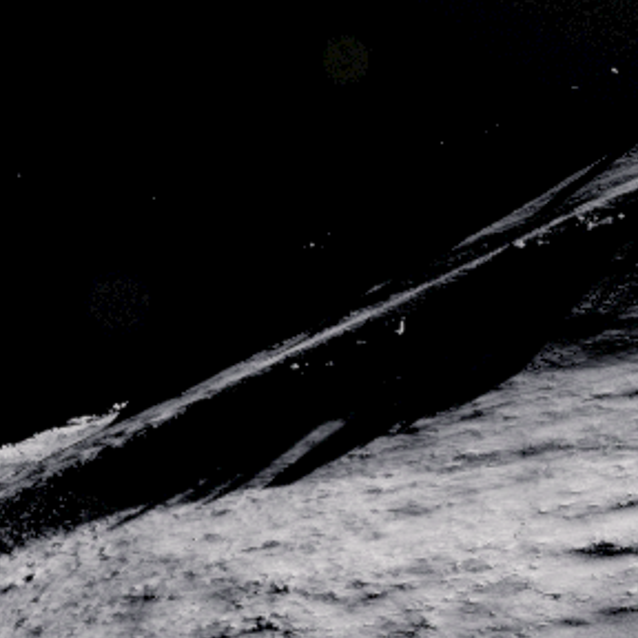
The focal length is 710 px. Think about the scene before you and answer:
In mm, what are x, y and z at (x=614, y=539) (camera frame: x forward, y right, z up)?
(7209, 2570, -1829)

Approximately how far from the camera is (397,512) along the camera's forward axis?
35.3ft

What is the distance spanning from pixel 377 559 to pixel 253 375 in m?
18.1

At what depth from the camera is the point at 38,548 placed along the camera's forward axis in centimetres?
2075

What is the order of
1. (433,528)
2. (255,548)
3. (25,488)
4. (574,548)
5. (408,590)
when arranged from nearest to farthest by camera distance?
1. (574,548)
2. (408,590)
3. (433,528)
4. (255,548)
5. (25,488)

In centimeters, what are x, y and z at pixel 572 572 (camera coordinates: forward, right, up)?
(686, 208, -201)

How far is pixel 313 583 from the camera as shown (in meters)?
9.12

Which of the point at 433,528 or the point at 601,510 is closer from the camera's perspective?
the point at 601,510

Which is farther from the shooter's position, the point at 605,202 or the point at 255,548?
the point at 605,202

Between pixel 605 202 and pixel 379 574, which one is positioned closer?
pixel 379 574

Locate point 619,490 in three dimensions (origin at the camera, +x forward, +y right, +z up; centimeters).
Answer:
(840, 308, -166)

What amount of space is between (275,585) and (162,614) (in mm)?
1779

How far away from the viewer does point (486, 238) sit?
134ft

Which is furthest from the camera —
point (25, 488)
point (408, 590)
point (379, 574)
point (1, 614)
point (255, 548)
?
point (25, 488)

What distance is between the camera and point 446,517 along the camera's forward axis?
9.72 metres

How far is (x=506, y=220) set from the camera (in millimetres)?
43610

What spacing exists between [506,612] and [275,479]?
1049cm

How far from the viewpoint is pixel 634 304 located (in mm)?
15782

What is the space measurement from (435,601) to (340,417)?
11.8m

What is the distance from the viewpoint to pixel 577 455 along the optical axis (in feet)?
33.5

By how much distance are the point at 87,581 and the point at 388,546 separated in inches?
293

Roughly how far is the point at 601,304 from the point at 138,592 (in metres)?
11.3

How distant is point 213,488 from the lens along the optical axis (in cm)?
1878
